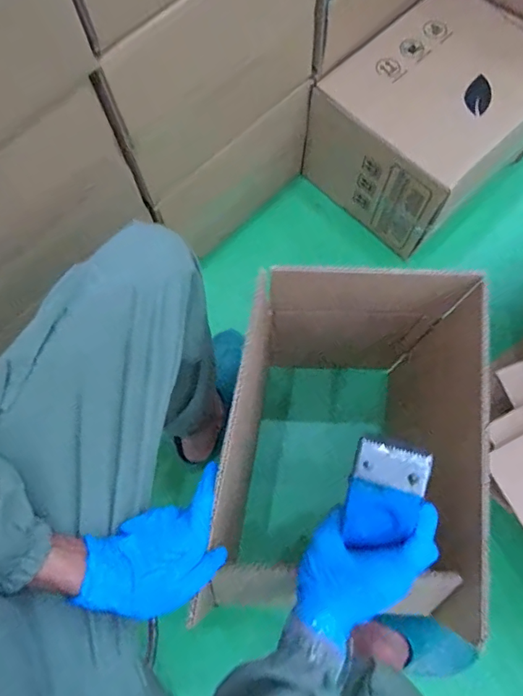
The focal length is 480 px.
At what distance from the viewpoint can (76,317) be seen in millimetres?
448

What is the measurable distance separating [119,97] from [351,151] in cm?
50.8

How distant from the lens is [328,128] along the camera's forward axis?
3.000 feet

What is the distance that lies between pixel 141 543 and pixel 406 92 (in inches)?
33.22

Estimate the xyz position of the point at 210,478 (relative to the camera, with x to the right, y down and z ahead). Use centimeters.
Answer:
(-5.1, 13.0, 47.6)

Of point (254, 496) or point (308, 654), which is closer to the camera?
point (308, 654)

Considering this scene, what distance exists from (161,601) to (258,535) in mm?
436

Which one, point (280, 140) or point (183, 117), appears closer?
point (183, 117)

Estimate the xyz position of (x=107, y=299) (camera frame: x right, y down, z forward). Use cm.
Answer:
(-14.7, -4.7, 45.7)

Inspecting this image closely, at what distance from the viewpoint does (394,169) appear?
85.4cm

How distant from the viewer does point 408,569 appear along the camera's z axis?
0.408 m

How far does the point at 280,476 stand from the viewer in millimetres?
879

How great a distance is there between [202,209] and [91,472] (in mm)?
598

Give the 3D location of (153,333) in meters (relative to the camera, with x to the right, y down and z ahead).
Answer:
(-0.108, -0.015, 0.477)

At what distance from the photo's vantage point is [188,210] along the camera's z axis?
0.874 metres

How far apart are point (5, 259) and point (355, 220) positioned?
676 mm

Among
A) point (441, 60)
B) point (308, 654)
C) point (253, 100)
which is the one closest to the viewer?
point (308, 654)

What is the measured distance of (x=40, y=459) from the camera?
1.408 feet

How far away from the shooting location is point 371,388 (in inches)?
35.93

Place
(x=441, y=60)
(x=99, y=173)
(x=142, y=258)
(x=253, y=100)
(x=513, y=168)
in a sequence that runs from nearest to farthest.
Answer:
(x=142, y=258) < (x=99, y=173) < (x=253, y=100) < (x=441, y=60) < (x=513, y=168)

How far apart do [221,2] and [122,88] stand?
15.3 cm

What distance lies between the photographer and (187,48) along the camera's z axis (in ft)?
1.841

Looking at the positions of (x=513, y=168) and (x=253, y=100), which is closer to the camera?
(x=253, y=100)
